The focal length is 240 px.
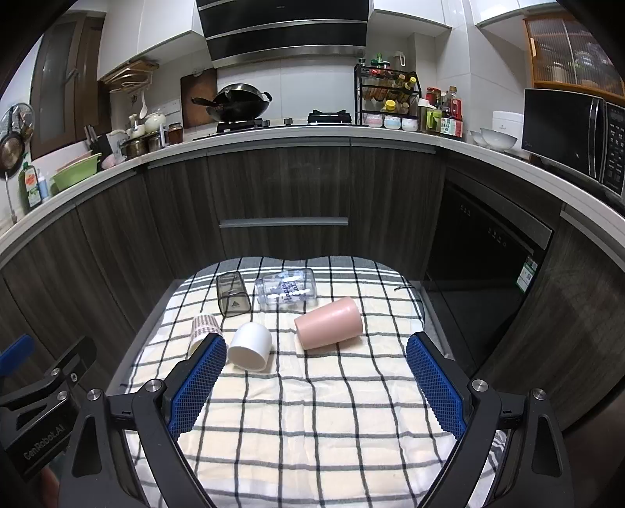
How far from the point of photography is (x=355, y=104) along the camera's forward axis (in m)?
1.153

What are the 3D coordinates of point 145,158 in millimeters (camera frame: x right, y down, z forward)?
(-785, -505, 816)

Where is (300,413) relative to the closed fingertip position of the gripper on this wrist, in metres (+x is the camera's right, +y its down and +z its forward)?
(-0.024, 0.175, 0.177)

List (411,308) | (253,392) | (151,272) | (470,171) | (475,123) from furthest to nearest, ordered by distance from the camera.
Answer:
1. (151,272)
2. (475,123)
3. (470,171)
4. (411,308)
5. (253,392)

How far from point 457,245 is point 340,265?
49.8cm

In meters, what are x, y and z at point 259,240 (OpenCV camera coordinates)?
(-0.261, -0.127, 1.080)

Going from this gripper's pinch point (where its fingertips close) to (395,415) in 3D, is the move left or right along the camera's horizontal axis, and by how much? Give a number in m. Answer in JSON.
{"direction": "right", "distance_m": 0.116}

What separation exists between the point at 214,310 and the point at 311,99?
1.291 metres

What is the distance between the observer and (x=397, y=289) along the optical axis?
1.762 ft

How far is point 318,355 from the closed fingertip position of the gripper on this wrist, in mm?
294

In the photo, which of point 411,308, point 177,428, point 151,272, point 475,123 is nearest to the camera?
point 177,428

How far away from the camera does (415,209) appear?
960mm

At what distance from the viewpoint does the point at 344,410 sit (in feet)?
1.020

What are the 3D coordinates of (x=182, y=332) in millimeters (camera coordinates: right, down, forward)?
(-278, 133, 431)

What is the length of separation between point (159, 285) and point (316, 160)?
1.009m

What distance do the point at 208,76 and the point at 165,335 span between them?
150.9 centimetres

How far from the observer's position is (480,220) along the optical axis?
0.618m

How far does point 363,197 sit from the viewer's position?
951mm

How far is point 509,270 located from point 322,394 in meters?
0.553

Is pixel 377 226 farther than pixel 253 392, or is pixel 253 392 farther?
pixel 377 226

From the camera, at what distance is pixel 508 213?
0.470 metres

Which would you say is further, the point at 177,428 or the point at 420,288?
the point at 420,288

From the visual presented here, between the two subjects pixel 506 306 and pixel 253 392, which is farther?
pixel 506 306

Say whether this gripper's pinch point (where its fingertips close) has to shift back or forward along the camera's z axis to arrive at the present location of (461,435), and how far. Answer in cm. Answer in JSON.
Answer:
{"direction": "back", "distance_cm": 7.7}

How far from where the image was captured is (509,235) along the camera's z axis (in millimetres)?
476

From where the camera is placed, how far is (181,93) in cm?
107.0

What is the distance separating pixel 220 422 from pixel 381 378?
26.3 centimetres
